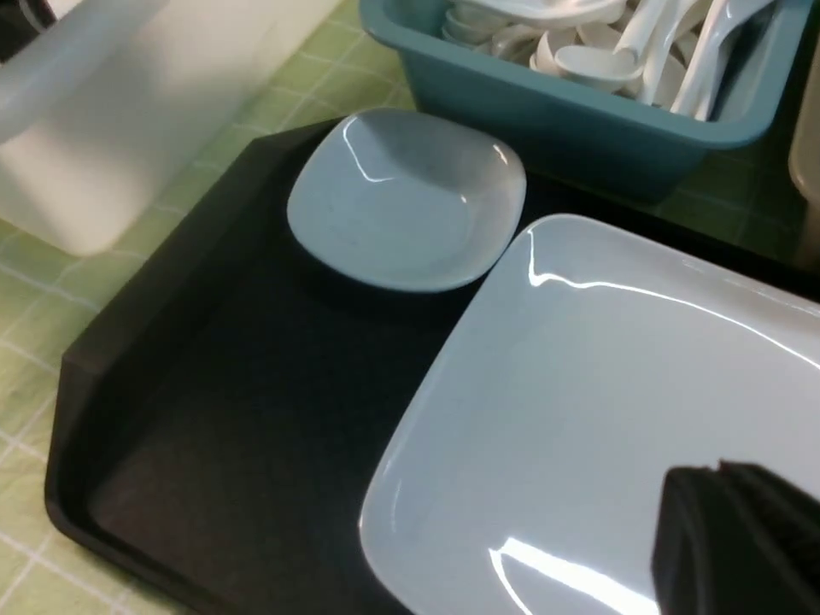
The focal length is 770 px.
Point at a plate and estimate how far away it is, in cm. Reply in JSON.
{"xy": [638, 383], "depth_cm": 40.3}
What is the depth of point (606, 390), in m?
0.402
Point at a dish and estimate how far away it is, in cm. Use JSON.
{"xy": [404, 201], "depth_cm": 47.2}
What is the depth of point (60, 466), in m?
0.372
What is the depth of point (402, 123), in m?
0.471
